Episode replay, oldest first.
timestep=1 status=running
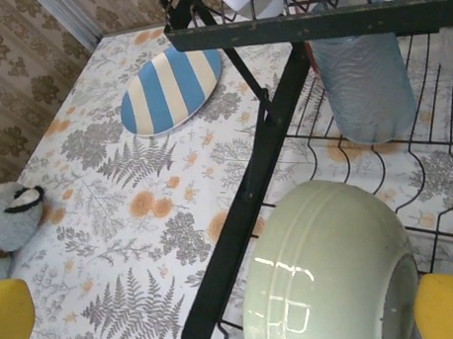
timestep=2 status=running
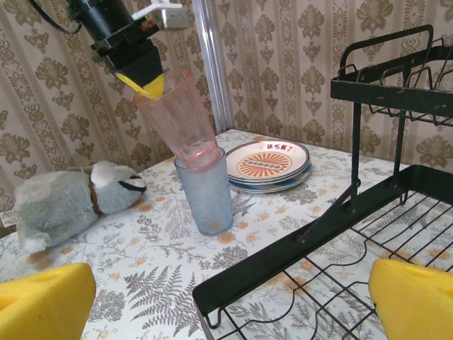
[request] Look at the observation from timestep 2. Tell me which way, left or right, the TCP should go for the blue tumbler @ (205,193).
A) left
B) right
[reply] A)
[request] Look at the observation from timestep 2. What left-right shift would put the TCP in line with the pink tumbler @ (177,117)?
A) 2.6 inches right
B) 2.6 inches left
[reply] B)
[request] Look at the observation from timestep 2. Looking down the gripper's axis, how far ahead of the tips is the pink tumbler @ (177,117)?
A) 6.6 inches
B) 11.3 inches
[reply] B)
